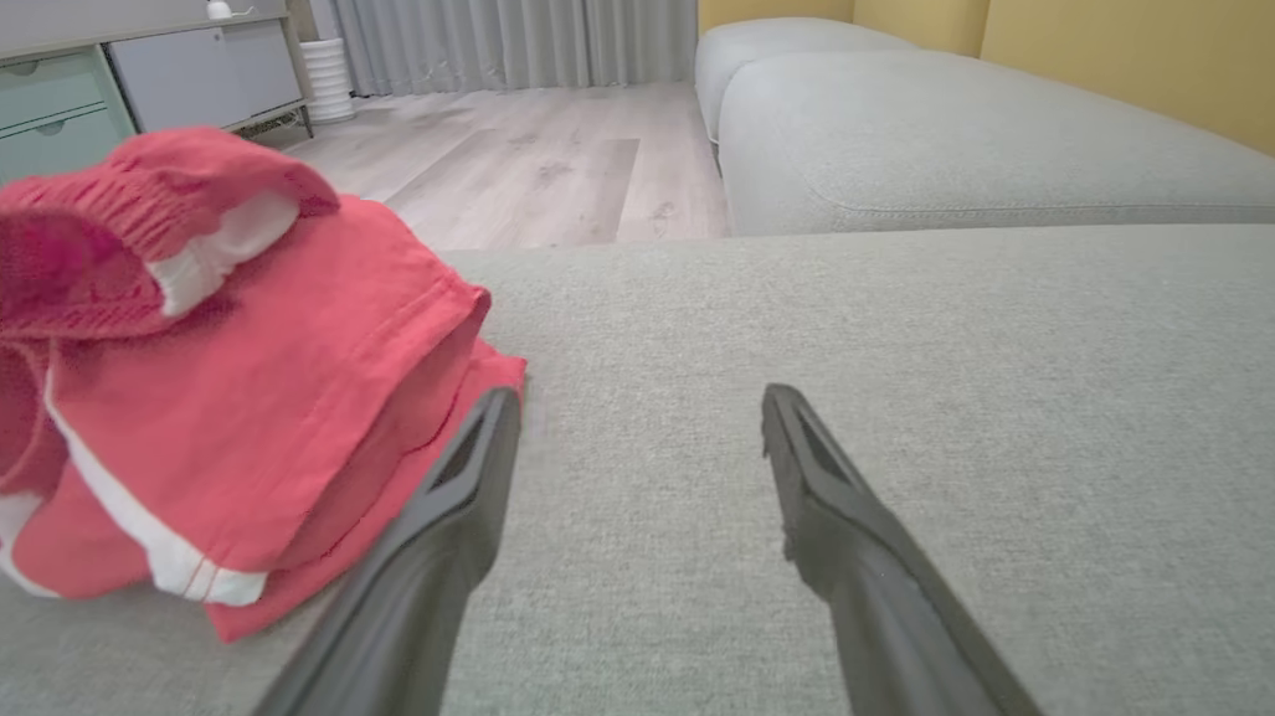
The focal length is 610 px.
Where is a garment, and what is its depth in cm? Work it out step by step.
Position in the image: (183, 386)
Edges: (30, 590), (329, 190)
Size in pixels = √((329 - 30)² + (590 - 190)²) = 499 px
Actual size ≈ 15.7 cm
Distance from the camera = focal length × actual size / size in pixels = 610 × 15.7 / 499 = 19.2 cm
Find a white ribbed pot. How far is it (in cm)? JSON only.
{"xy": [332, 109], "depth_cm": 286.0}
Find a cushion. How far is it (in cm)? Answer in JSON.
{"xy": [878, 140], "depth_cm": 69.0}
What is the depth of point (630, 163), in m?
2.00
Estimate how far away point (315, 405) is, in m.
0.18
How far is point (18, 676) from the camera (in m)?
0.17
